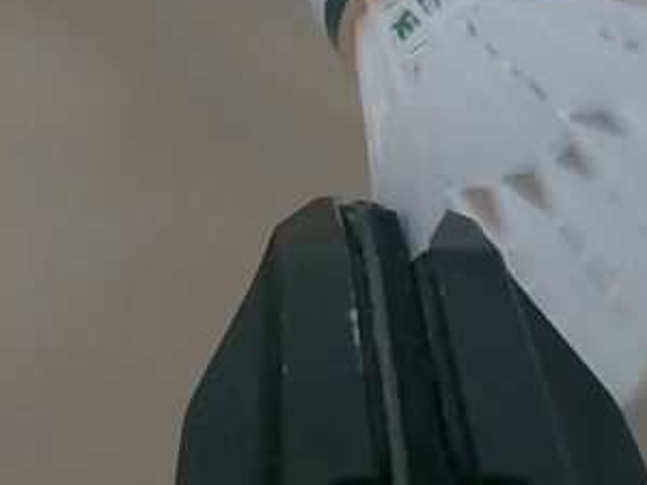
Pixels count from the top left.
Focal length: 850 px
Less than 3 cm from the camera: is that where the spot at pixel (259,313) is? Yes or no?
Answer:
no
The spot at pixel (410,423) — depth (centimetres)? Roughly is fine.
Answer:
6 cm
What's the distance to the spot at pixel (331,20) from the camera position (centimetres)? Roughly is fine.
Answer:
12 cm
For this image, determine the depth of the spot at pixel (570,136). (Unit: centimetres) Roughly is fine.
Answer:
11 cm
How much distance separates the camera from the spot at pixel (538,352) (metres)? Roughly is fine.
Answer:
0.07 m
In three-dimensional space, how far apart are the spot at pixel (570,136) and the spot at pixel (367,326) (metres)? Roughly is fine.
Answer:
0.05 m
